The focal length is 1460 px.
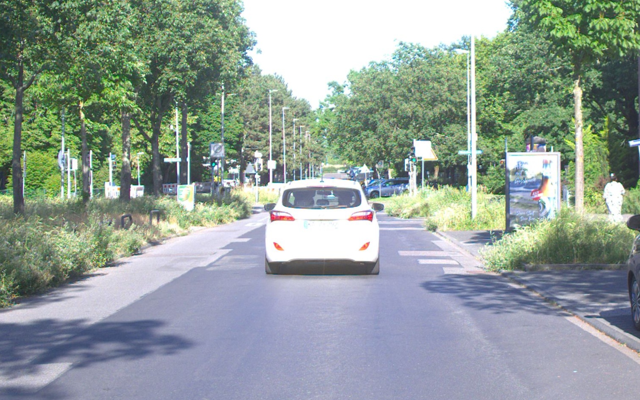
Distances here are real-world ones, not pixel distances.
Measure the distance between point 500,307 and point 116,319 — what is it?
4.56m

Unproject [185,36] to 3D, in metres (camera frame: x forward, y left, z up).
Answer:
(48.12, 4.43, 5.32)

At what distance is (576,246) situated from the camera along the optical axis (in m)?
23.4

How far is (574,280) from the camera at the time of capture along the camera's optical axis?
21.8 metres

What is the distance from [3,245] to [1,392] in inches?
313

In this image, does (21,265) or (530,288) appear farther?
(530,288)

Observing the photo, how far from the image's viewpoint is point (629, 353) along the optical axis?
13.1m

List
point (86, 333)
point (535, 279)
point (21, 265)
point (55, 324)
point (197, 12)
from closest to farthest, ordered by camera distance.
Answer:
point (86, 333)
point (55, 324)
point (21, 265)
point (535, 279)
point (197, 12)

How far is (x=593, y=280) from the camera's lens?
21.5 metres

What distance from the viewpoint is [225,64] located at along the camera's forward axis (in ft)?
163

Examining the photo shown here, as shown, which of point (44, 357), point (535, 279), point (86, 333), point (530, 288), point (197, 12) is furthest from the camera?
point (197, 12)

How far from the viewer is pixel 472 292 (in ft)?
65.0

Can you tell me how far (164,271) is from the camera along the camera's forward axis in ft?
81.7

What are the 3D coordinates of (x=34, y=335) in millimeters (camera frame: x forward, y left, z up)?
(14684, 2855, -1346)

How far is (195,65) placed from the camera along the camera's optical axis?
4731 cm

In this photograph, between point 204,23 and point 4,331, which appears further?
point 204,23

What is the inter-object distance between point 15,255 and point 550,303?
263 inches

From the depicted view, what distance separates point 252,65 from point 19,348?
148 feet

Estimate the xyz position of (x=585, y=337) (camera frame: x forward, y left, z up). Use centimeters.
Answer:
(1413, -257, -132)

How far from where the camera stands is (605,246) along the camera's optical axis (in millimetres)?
23122

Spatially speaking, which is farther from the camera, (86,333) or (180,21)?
(180,21)

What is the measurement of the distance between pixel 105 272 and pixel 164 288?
15.5 feet

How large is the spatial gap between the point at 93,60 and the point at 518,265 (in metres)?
14.4
